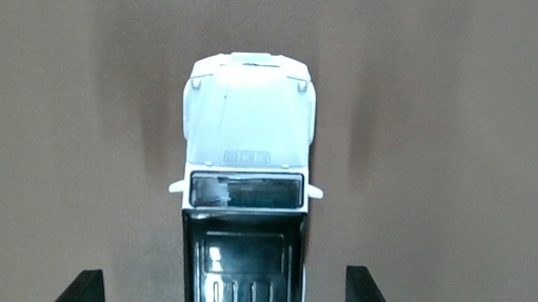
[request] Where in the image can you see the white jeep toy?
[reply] [247, 214]
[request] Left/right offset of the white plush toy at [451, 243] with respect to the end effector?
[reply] white plush toy not visible
